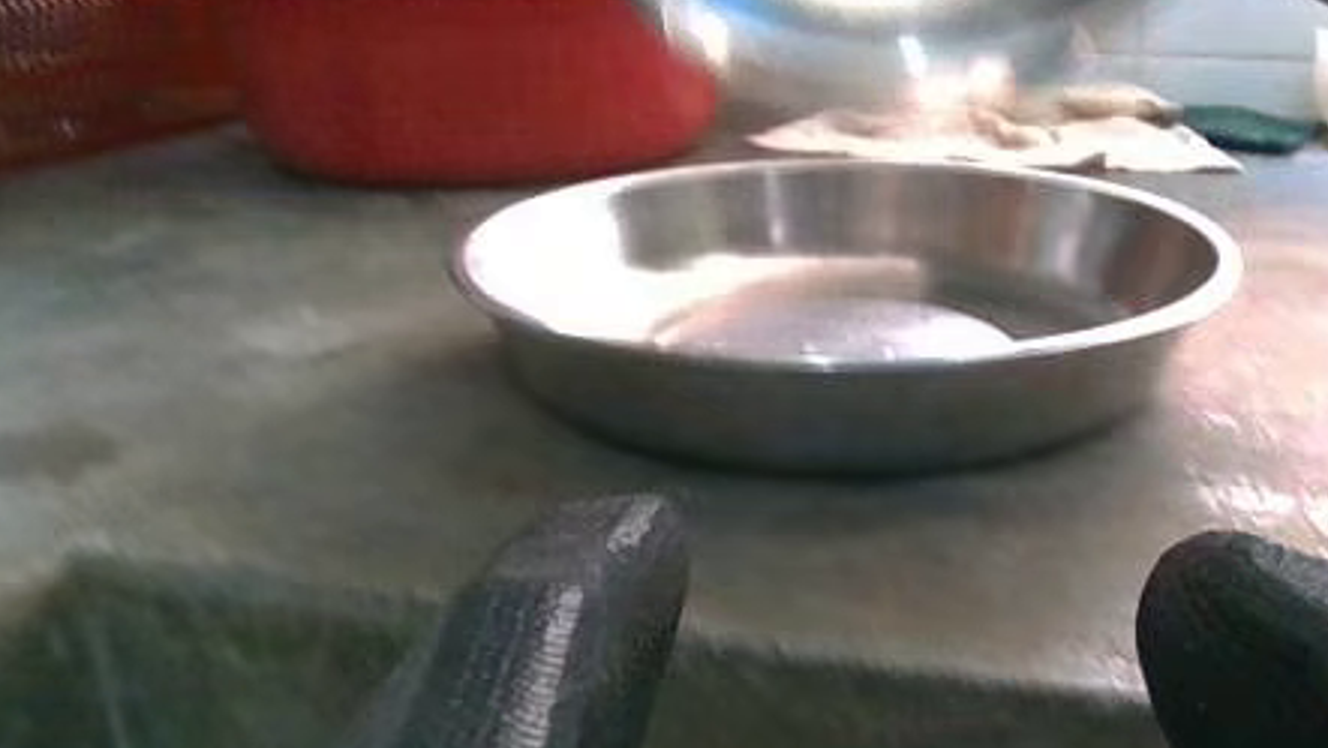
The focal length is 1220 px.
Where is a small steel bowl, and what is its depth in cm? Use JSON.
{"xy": [818, 316], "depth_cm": 33.6}
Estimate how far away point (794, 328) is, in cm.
32.5
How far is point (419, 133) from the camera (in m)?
0.493
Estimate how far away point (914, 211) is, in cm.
36.4
